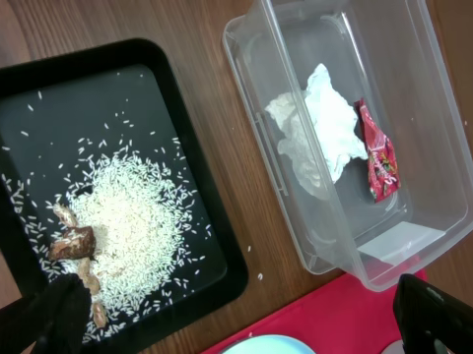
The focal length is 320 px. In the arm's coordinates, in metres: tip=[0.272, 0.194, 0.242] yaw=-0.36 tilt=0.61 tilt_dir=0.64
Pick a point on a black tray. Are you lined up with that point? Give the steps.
Black tray: at (87, 82)
Going straight down, the gripper lands at: (154, 219)
Gap right in the picture ≈ -0.069 m
Gap up in the picture ≈ 0.138 m
Picture right, in the arm's axes = (cos(yaw), sin(yaw)) = (cos(-0.36), sin(-0.36)) = (0.936, -0.352)
Picture up, in the arm's axes = (-sin(yaw), cos(yaw)) = (0.352, 0.936)
Move = gap right · picture right + gap up · picture up = -0.069 · (0.936, -0.352) + 0.138 · (0.352, 0.936) = (-0.016, 0.153) m
Target = tip + move = (0.272, 0.194) + (-0.016, 0.153) = (0.256, 0.347) m
Distance to move = √((-0.016)² + 0.153²) = 0.154 m
Lined up (within 0.02 m)? 0.154 ≥ 0.02, so no
